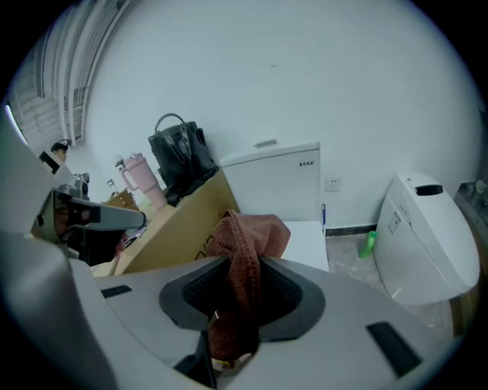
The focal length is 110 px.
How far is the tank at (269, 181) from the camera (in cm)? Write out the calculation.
Actual span ≈ 33.8 cm
Edges: (229, 182), (320, 181)
Span in the image = √((320 − 229)² + (182 − 181)²) = 91 px
Depth = focal length × actual span ÷ span in the image = 110 × 33.8 ÷ 91 = 40.9 cm
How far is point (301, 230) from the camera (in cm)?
39.1
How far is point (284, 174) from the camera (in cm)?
37.1
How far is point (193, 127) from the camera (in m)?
0.47
